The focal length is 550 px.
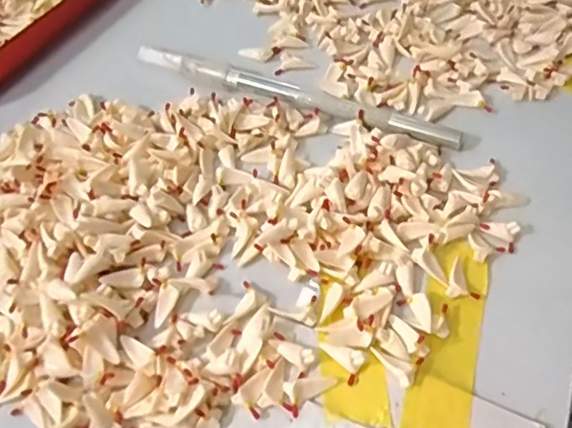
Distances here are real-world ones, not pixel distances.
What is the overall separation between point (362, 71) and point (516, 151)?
7.3 centimetres

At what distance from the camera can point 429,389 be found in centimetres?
16.7

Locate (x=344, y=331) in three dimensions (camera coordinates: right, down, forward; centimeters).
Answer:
(1.9, 3.8, 17.7)

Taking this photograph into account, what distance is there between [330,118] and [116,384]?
0.426ft

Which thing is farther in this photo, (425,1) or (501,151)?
(425,1)

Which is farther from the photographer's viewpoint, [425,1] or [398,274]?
[425,1]

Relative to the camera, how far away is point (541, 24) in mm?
245

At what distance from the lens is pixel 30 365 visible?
17.7 cm

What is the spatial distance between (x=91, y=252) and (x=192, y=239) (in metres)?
0.035

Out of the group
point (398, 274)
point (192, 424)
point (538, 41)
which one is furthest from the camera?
point (538, 41)

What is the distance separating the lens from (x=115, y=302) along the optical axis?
18.2cm

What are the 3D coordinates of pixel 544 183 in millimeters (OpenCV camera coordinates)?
(99, -12, 206)

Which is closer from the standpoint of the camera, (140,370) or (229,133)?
(140,370)

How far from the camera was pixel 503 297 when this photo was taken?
0.604 feet

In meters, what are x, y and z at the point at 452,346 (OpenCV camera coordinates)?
(0.054, 0.043, 0.175)

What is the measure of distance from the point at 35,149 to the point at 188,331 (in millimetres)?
107

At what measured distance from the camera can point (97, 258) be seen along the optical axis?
19.0 centimetres

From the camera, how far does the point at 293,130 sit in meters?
0.227

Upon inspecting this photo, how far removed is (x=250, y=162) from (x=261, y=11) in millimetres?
91

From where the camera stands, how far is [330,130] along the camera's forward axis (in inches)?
8.96

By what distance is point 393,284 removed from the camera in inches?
7.32

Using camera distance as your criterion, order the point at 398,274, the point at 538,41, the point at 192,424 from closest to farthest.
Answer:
the point at 192,424
the point at 398,274
the point at 538,41

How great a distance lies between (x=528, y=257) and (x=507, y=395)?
0.051m
